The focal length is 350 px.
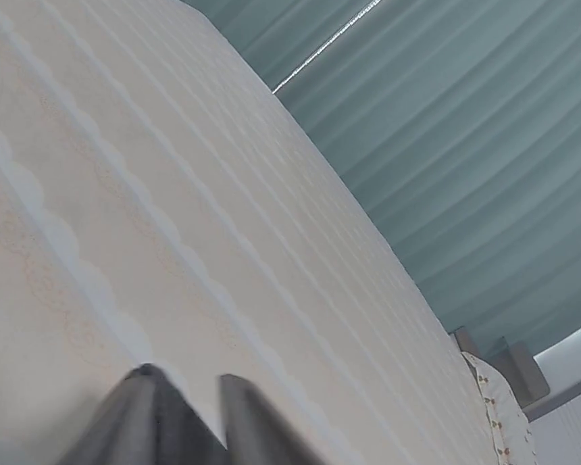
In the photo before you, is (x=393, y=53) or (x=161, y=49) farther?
(x=393, y=53)

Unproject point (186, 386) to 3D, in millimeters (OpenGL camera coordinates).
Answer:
(-46, -75, -158)

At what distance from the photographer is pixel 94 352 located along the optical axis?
124 mm

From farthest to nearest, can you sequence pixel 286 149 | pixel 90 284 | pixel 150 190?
pixel 286 149
pixel 150 190
pixel 90 284

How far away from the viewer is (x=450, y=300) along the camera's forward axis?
60.28 inches

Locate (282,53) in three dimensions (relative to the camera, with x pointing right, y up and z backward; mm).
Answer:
(-3, 677, -1255)

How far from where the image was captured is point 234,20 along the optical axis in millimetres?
1223

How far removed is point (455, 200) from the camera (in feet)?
4.528

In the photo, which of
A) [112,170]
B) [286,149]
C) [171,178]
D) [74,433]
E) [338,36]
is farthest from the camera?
[338,36]

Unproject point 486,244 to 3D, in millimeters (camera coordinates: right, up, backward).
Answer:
(811, -58, -1426)

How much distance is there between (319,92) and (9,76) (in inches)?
49.47

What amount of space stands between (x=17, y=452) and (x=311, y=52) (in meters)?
1.394

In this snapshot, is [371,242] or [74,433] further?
[371,242]

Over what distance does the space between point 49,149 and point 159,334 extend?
116mm

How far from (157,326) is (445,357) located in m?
0.927

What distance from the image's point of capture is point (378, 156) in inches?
53.39

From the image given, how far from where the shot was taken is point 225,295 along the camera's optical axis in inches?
8.92

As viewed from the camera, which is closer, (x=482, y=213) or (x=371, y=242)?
(x=371, y=242)

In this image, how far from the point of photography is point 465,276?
1.485 metres

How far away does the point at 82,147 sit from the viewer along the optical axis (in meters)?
0.180

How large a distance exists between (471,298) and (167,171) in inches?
62.40

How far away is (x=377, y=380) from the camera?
38.3cm

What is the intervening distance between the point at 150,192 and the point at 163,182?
23mm
